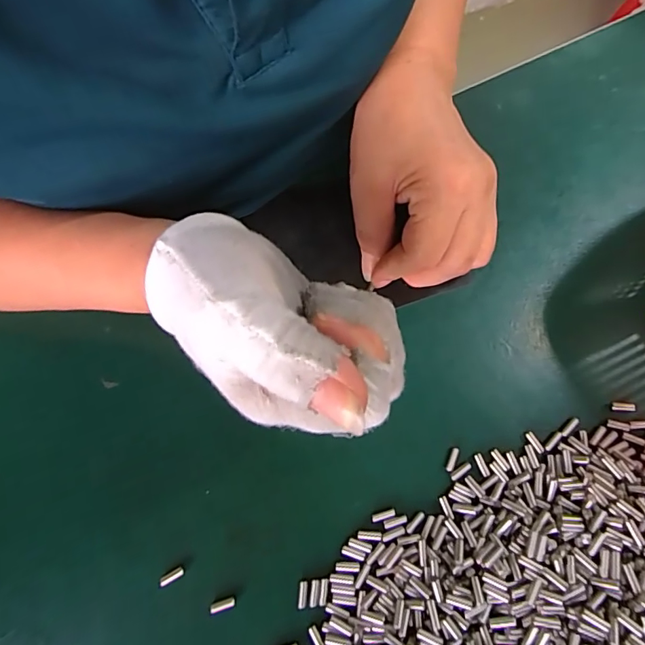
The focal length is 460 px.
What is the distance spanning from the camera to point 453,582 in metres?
0.241

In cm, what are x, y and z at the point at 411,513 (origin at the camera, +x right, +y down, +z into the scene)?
(5.1, 10.8, 25.8)

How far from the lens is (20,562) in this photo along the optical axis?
25.5 centimetres

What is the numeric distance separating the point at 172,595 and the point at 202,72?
0.259 metres

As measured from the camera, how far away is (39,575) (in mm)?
253

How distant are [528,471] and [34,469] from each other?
0.288m

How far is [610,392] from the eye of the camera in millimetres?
279

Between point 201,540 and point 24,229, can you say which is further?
point 201,540

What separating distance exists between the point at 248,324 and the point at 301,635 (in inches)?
7.67

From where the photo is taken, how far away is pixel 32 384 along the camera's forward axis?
11.03 inches

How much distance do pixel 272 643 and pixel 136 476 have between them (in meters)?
0.118

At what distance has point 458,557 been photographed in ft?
0.796

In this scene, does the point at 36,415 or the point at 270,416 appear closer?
the point at 270,416

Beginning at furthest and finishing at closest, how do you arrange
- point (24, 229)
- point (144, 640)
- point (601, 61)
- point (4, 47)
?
point (601, 61) → point (144, 640) → point (24, 229) → point (4, 47)

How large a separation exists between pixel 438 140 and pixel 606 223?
0.495 feet

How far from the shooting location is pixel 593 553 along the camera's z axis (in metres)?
0.238

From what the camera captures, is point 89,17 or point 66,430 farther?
point 66,430

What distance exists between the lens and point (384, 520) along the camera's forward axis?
256 mm

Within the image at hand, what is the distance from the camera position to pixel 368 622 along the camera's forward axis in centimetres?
23.9

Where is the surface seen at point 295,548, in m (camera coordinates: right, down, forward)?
(-0.015, 0.126, 0.254)

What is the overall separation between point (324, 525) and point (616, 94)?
1.162 feet

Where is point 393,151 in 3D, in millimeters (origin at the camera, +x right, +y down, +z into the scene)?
(37, -90, 239)

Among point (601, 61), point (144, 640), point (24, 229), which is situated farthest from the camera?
point (601, 61)
